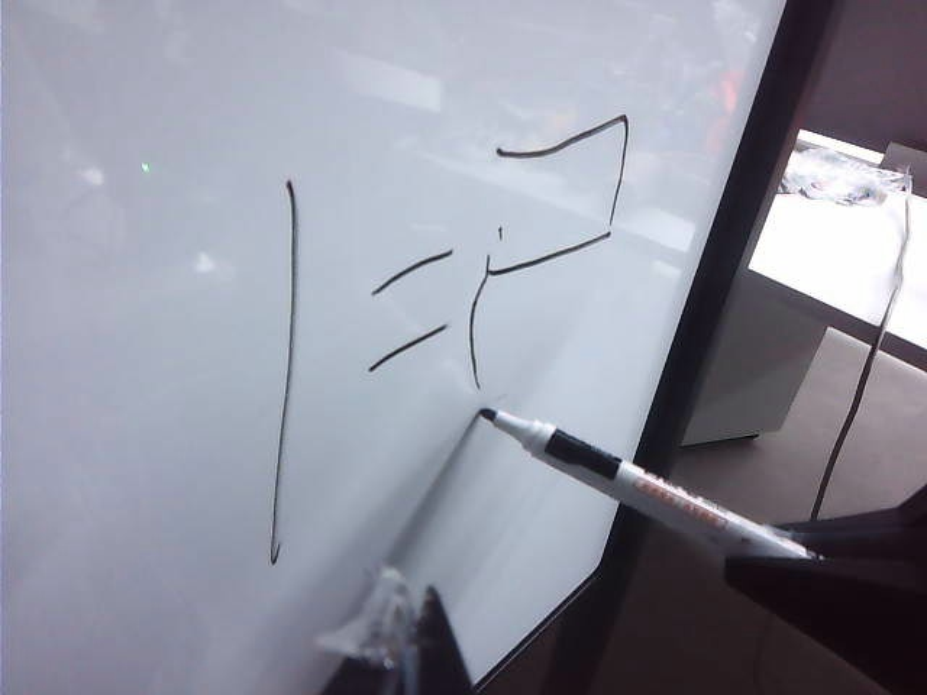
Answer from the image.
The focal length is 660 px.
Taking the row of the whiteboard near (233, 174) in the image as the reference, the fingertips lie below it.
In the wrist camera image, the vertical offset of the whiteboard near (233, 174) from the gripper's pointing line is 4 cm up.
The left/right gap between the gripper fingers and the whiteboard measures 4 cm left.
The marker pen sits 17 cm from the gripper's fingertips.
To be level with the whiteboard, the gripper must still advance 8 cm.
